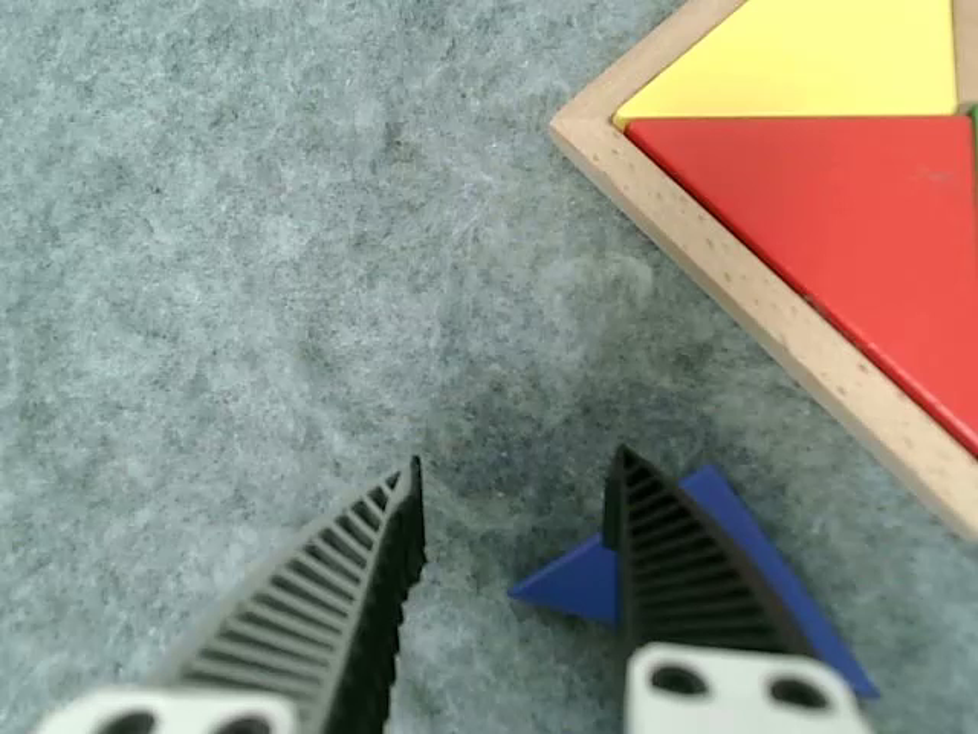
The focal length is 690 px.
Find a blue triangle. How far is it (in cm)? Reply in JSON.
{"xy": [578, 584], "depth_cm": 13.4}
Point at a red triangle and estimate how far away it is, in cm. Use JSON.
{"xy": [853, 205], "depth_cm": 13.1}
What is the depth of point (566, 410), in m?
0.145
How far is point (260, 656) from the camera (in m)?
0.087
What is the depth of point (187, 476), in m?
0.159
